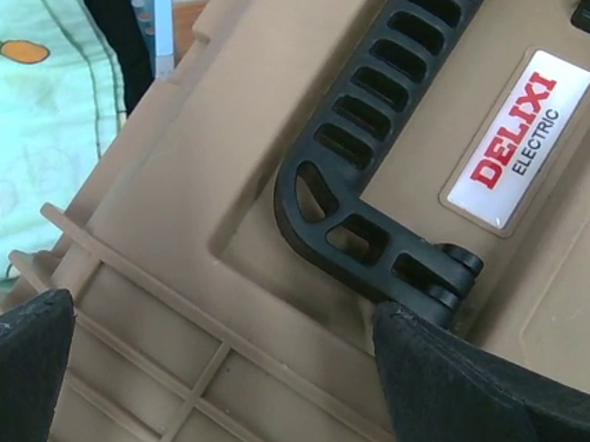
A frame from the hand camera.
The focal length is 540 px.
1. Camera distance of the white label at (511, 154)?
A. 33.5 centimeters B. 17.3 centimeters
B. 17.3 centimeters
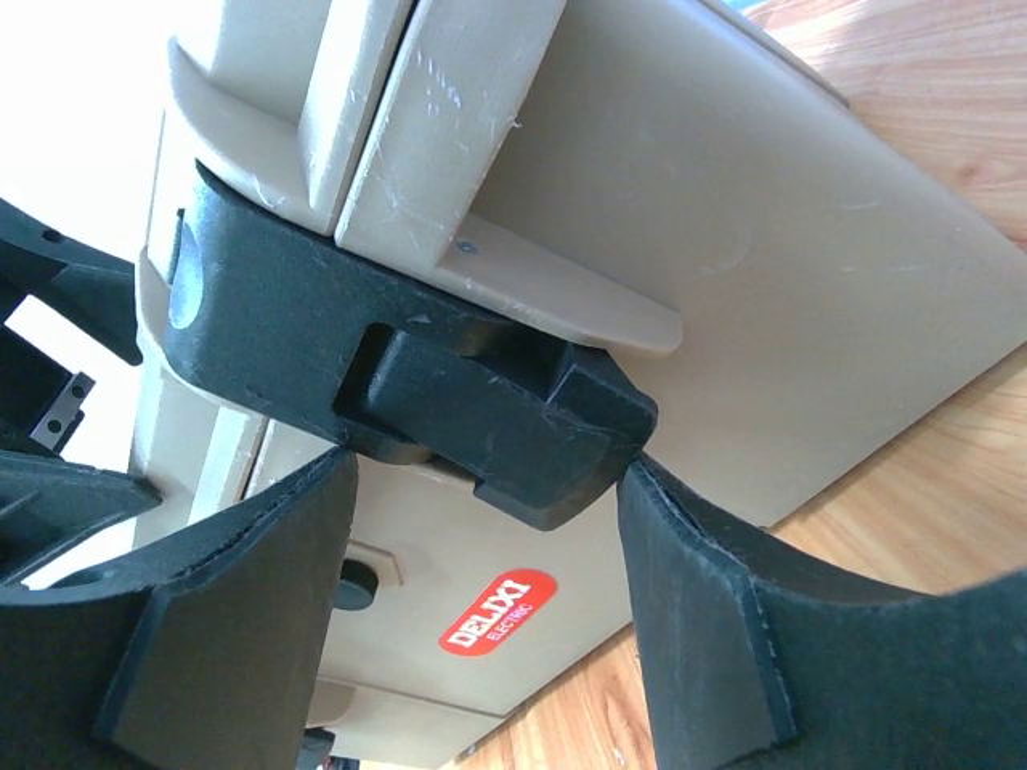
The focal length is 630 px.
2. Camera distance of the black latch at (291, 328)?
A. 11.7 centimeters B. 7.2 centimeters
A. 11.7 centimeters
